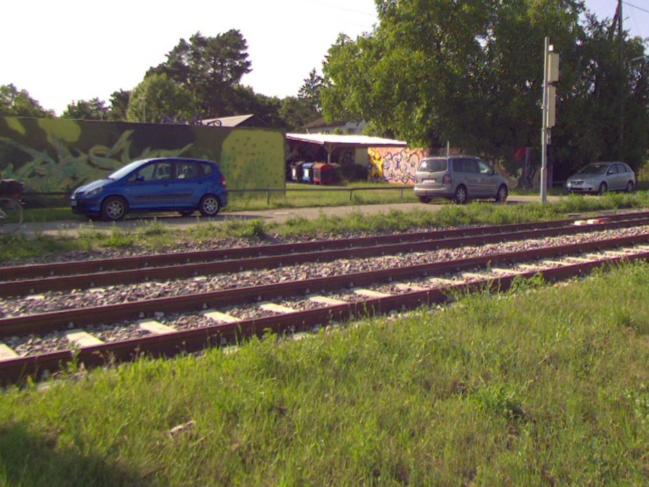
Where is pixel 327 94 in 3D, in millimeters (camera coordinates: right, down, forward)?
(217, -8640, 40865)

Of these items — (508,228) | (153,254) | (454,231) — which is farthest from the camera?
(508,228)

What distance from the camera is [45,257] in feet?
32.8

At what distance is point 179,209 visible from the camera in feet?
57.4

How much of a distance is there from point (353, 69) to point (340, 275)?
31874 mm

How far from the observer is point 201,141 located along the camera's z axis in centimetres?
2837

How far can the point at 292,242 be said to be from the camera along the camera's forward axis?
1160cm

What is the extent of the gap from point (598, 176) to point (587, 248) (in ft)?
72.6

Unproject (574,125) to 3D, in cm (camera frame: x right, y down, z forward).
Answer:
(1383, -625, 3678)

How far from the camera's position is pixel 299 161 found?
49.4 m

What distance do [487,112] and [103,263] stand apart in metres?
31.0

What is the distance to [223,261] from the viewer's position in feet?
29.8

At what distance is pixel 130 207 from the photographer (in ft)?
54.7

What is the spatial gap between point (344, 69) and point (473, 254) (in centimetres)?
3303

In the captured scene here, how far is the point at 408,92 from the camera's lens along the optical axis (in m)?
35.3

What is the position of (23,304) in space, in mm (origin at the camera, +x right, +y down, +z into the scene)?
(-2851, 546, 6779)

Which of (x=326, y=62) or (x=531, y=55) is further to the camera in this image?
(x=326, y=62)

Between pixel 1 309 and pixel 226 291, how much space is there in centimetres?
211

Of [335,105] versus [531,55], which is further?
[335,105]

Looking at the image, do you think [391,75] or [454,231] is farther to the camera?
[391,75]

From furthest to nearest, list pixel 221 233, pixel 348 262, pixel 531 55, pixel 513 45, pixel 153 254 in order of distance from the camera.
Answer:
pixel 513 45 → pixel 531 55 → pixel 221 233 → pixel 153 254 → pixel 348 262

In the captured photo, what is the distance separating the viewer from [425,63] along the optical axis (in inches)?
1349

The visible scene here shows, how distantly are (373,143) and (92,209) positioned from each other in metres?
36.2
